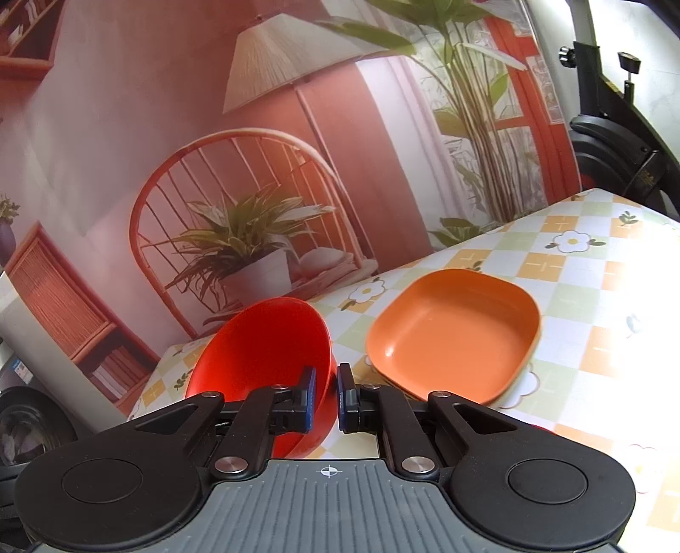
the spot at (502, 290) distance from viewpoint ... 28 centimetres
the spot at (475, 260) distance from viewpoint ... 40 centimetres
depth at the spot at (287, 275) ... 62 centimetres
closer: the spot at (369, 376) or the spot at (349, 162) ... The spot at (369, 376)
